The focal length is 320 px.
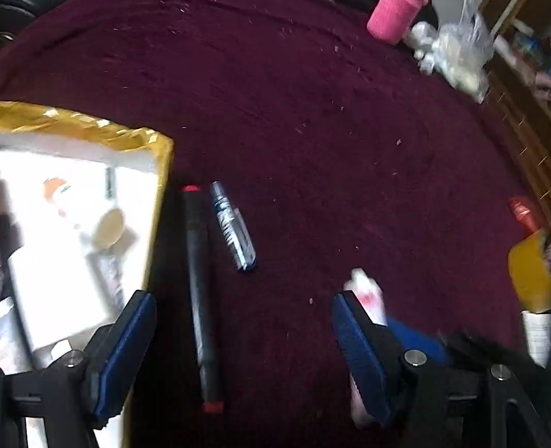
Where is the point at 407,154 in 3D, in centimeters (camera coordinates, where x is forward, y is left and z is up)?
(34.5, -15.7, 8.0)

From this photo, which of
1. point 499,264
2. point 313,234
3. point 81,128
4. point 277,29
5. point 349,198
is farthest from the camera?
point 277,29

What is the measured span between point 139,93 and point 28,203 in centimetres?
14.6

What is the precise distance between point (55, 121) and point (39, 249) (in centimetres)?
9.2

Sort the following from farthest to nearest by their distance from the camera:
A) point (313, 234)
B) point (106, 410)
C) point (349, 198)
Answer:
1. point (349, 198)
2. point (313, 234)
3. point (106, 410)

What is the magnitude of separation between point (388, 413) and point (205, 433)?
0.121m

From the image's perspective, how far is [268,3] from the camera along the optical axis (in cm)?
46.1

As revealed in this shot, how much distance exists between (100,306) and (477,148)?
55.5 cm

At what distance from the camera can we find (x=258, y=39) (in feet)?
1.222

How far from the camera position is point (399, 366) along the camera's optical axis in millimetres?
78

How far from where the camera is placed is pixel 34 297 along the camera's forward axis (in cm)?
11.9

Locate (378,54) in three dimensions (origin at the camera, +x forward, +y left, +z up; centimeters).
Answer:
(49.0, -19.3, 29.9)

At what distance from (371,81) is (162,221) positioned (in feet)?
1.214

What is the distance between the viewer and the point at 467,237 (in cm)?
31.2

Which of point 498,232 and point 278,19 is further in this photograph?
point 278,19

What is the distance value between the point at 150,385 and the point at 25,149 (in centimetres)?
18.8

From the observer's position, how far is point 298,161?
0.274 meters

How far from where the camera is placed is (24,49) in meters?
0.222

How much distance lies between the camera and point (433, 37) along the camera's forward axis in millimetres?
538

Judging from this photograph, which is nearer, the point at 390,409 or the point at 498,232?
the point at 390,409

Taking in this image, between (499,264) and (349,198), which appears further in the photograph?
(499,264)

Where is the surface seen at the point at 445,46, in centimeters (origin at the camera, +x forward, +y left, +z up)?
(53.5, -38.0, 37.4)

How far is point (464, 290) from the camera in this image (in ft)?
0.885
